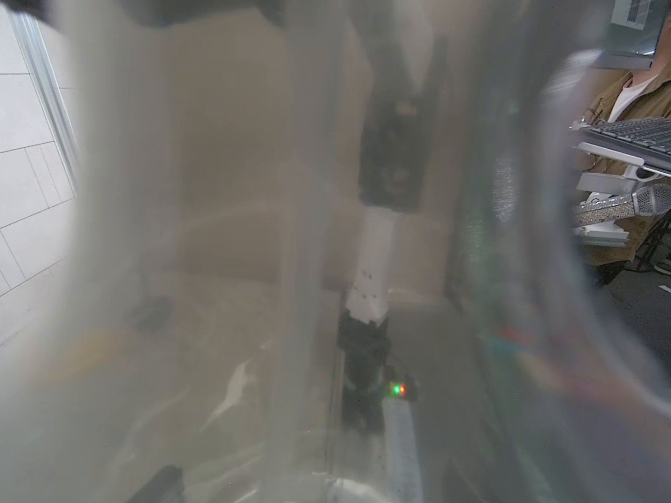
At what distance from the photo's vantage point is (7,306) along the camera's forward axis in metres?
0.61

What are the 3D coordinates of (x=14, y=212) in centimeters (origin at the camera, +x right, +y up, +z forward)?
(-67.9, 7.7, 62.4)

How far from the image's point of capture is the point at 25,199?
64.7 cm

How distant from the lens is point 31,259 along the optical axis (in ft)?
2.17

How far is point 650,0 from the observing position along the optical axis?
1.856 ft

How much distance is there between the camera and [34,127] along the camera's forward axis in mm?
659

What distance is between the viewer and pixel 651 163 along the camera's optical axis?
476 mm

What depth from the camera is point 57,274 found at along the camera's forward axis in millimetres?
724

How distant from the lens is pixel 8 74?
1.996 ft

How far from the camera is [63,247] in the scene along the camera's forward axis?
28.96 inches
